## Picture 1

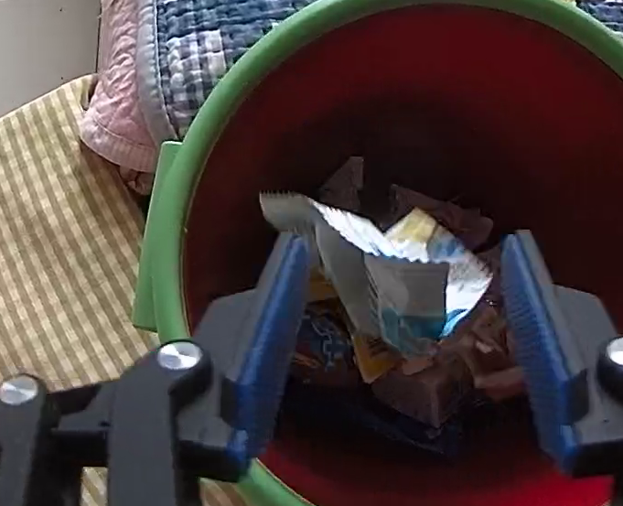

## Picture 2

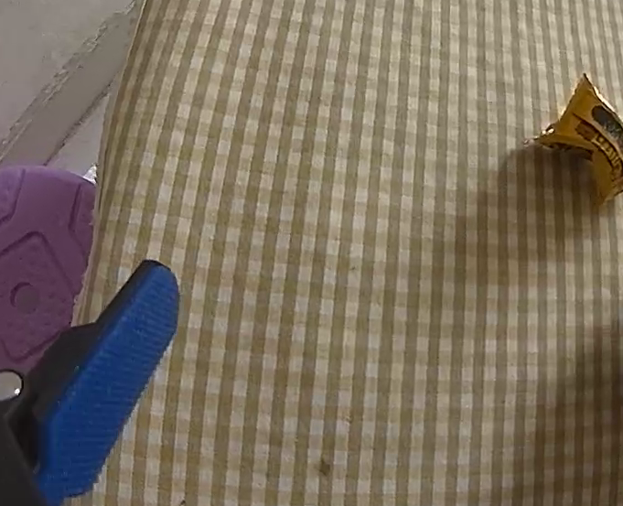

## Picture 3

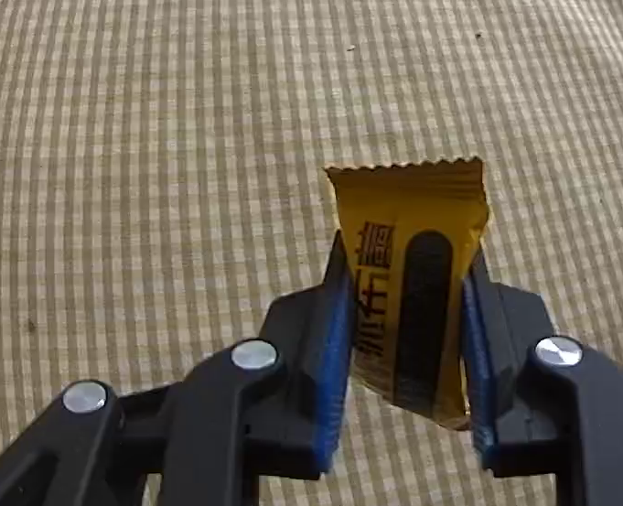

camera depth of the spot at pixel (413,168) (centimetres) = 10.3
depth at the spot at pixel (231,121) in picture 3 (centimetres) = 29.2
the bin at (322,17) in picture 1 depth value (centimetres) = 20.9
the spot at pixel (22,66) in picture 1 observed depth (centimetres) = 83.6
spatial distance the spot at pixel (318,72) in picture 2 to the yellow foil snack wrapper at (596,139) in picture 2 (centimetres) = 12.9
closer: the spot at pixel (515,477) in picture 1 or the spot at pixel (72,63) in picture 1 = spot at pixel (515,477) in picture 1
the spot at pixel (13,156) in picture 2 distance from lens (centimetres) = 59.8
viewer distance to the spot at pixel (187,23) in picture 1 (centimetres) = 29.0
